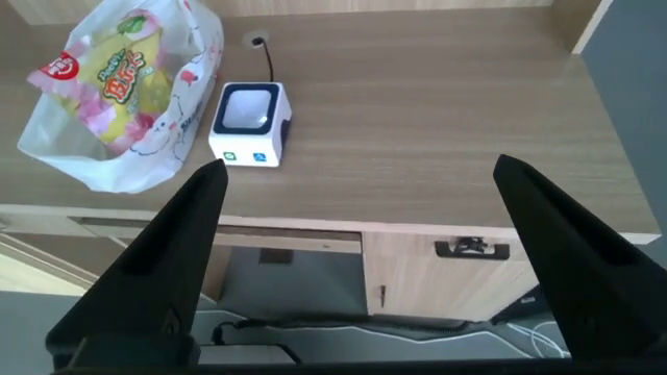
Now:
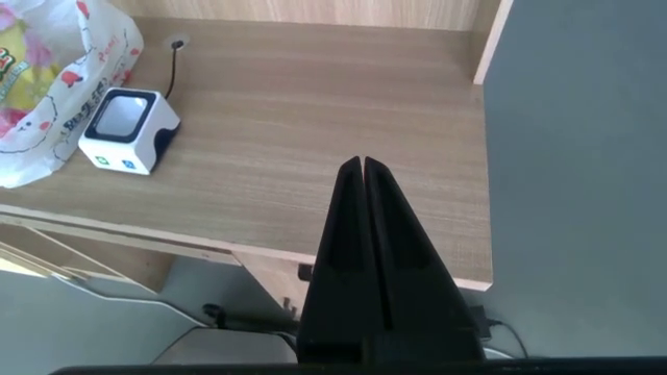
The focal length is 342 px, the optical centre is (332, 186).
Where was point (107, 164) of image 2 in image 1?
[234, 159]
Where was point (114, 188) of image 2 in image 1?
[245, 182]
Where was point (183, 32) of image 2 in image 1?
[260, 29]
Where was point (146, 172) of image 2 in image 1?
[276, 164]
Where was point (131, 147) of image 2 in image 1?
[268, 138]
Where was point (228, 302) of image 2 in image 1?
[289, 304]
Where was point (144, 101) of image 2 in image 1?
[266, 93]
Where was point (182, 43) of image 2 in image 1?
[262, 39]
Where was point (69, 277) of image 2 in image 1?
hidden
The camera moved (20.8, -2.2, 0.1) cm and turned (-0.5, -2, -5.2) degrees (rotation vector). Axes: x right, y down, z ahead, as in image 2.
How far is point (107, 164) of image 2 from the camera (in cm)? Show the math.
Same point in image 1: (234, 159)
Lens distortion: small
With the camera's turn undone = (234, 159) rotated by (0.5, 2, 5.2) degrees = (250, 148)
Shift in x = 250 - 107 = 143 px
Pixels from centre = 250 - 332 = -82 px
Depth = (focal length · move right - pixels from centre · move ahead) / shift = (342 · 20.8 - (-82) · 0.1) / 143 = (7113.6 - (-8.2)) / 143 = 7121.8 / 143 = 49.8 cm
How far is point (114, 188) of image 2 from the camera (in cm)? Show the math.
Same point in image 1: (245, 182)
Lens distortion: small
With the camera's turn undone = (245, 182) rotated by (0.5, 2, 5.2) degrees = (258, 172)
Shift in x = 258 - 114 = 144 px
Pixels from centre = 258 - 332 = -74 px
Depth = (focal length · move right - pixels from centre · move ahead) / shift = (342 · 20.8 - (-74) · 0.1) / 144 = (7113.6 - (-7.4)) / 144 = 7121 / 144 = 49.5 cm
